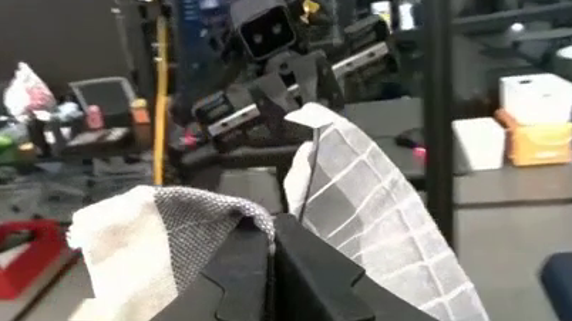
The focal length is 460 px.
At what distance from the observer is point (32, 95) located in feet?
10.28

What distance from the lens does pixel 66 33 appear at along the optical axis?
3.19 meters

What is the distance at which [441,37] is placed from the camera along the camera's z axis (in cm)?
59.0

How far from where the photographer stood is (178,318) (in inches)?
2.34

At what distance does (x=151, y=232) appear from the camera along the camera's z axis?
10.1 cm

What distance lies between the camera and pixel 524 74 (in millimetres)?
3479

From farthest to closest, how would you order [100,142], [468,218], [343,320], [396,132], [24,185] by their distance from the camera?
[24,185]
[468,218]
[100,142]
[396,132]
[343,320]

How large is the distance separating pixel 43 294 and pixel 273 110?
8.234 feet

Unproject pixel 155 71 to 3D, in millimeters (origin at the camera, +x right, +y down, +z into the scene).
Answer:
(-340, -232, 1167)

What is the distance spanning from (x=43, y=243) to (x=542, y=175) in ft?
10.12

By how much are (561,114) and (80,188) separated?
334.1 cm

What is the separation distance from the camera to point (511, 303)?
6.640 feet

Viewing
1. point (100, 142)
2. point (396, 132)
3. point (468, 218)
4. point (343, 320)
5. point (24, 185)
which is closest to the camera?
point (343, 320)

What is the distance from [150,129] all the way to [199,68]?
1162 millimetres

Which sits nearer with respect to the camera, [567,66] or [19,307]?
[19,307]

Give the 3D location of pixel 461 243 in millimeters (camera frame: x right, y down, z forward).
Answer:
(881, 424, 2479)

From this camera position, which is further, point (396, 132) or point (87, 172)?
point (87, 172)

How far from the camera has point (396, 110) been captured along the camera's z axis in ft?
4.76

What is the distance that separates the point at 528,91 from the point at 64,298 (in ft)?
9.83

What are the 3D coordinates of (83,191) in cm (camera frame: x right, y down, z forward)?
(-158.1, 23.9, 341.5)

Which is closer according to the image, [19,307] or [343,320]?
[343,320]

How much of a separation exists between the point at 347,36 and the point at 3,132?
261.4 cm

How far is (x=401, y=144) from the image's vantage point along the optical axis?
3.876 ft
